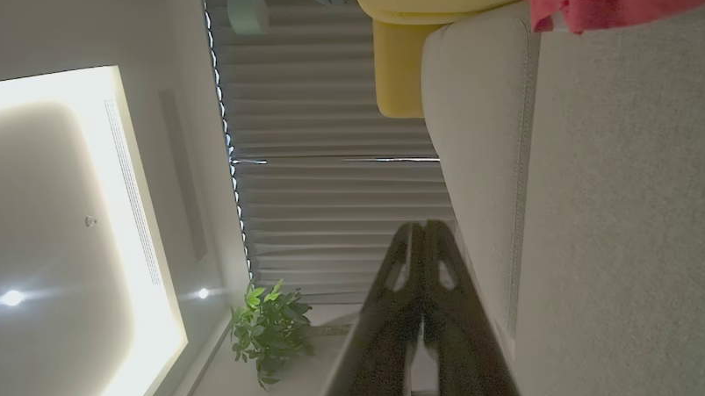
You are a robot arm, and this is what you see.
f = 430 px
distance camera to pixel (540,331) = 35 centimetres
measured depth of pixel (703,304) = 15 centimetres
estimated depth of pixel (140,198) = 327 centimetres
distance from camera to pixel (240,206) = 434 centimetres
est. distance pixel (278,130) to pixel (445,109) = 296 centimetres
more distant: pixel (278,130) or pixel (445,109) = Pixel (278,130)
